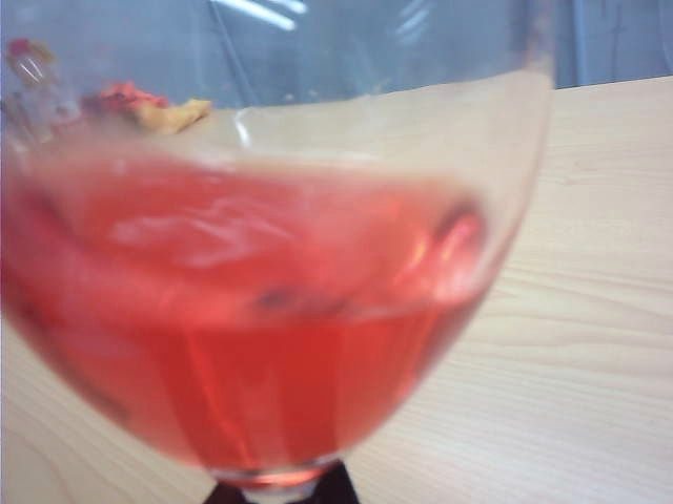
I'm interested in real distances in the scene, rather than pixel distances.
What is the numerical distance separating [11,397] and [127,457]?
0.480ft

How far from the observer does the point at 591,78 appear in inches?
60.86

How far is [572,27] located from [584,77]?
0.160 m

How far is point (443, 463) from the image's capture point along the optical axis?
19.5cm

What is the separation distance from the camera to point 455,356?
9.54 inches

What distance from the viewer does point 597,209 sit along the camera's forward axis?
31.5 cm

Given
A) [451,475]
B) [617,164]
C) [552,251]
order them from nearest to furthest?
[451,475]
[552,251]
[617,164]

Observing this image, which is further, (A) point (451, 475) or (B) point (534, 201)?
(B) point (534, 201)

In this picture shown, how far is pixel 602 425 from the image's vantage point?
188mm

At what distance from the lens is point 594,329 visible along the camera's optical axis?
23.1 centimetres

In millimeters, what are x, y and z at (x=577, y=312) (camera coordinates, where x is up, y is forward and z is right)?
(-31, 243, 119)

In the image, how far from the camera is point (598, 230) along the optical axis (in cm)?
29.6

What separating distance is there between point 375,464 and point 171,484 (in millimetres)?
100

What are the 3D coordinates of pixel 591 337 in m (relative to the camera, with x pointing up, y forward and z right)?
(-0.041, 0.227, 0.118)

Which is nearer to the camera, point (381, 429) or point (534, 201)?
point (381, 429)

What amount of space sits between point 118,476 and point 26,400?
131 mm

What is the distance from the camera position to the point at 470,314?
26.4cm

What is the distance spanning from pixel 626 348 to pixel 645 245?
84mm

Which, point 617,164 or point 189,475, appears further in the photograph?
point 617,164

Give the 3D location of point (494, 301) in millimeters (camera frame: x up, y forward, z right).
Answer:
(-29, 269, 85)

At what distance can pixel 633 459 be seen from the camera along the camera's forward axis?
174mm

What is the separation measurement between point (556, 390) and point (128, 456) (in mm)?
215

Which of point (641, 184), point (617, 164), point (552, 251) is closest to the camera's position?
point (552, 251)
